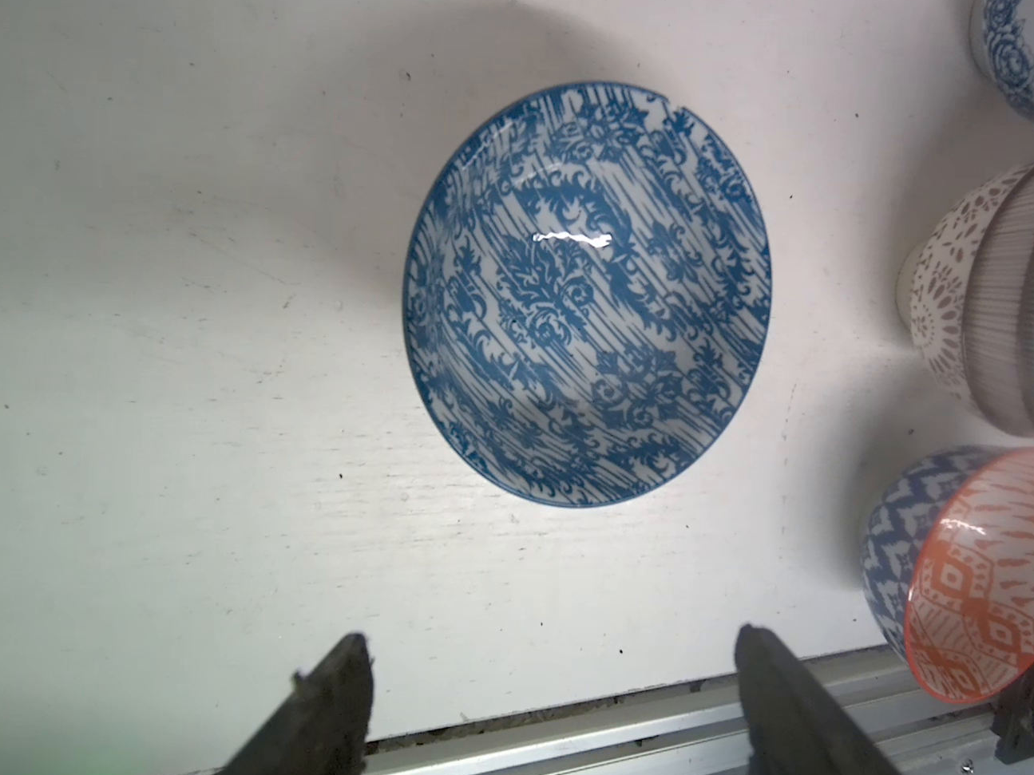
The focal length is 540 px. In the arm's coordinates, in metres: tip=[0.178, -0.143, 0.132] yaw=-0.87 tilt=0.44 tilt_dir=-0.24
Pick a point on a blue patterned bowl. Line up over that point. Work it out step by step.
Blue patterned bowl: at (585, 294)
Where the gripper would land: (481, 489)
Offset right in the image ≈ 0.053 m
Offset up in the image ≈ 0.046 m
Image right, in the arm's axes = (cos(yaw), sin(yaw)) = (cos(-0.87), sin(-0.87)) = (0.645, -0.764)
Image up, in the arm's axes = (-sin(yaw), cos(yaw)) = (0.764, 0.645)
Move = offset right × image right + offset up × image up = 0.053 × (0.645, -0.764) + 0.046 × (0.764, 0.645) = (0.069, -0.011) m
New position = tip + move = (0.178, -0.143) + (0.069, -0.011) = (0.247, -0.154) m
Distance to move = √(0.069² + (-0.011)²) = 0.070 m
Lined up to begin with (within 0.02 m)? 0.070 ≥ 0.02, so no
